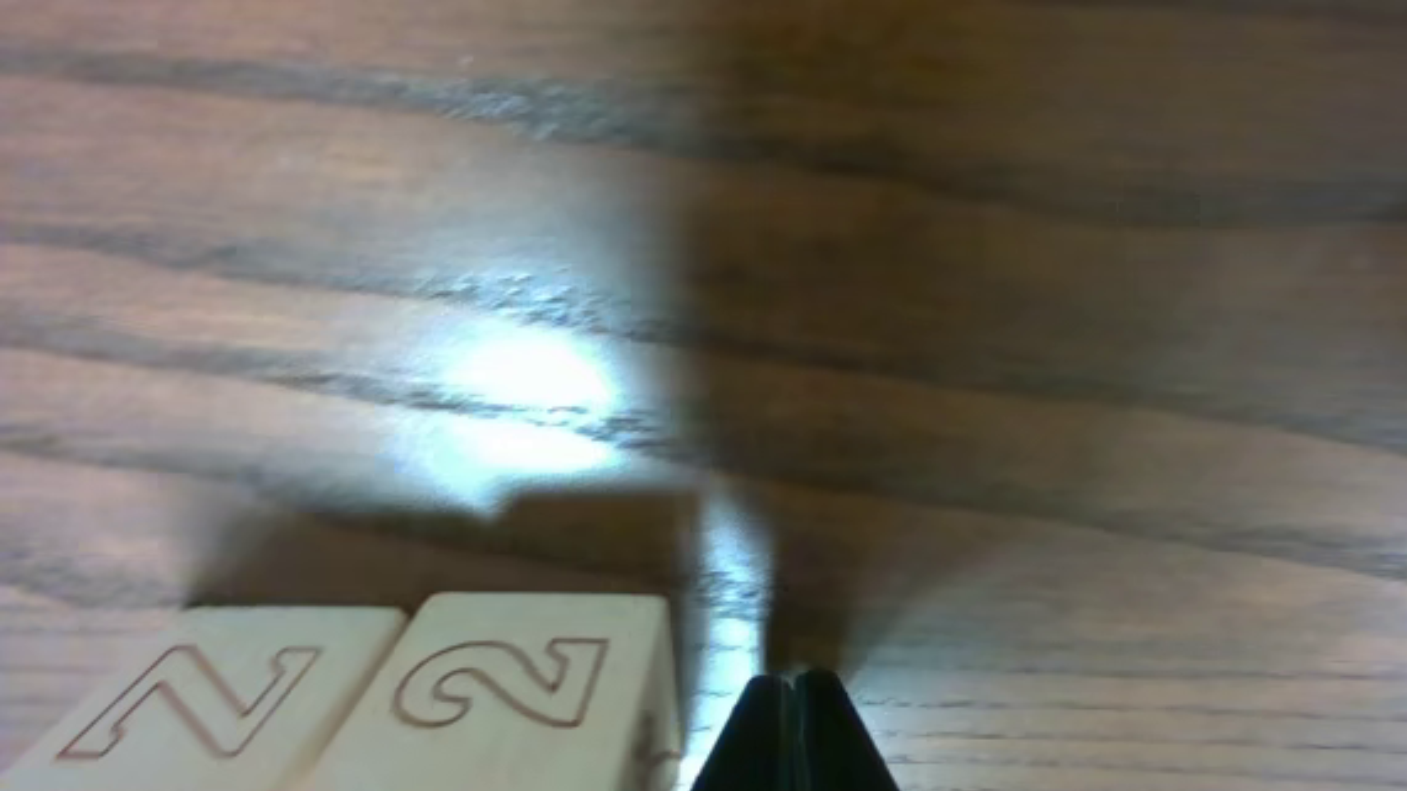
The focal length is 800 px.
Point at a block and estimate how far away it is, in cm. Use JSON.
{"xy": [489, 784], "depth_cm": 7.3}
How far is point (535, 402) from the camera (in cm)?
8.3
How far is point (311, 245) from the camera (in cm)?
7.6
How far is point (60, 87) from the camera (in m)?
0.071
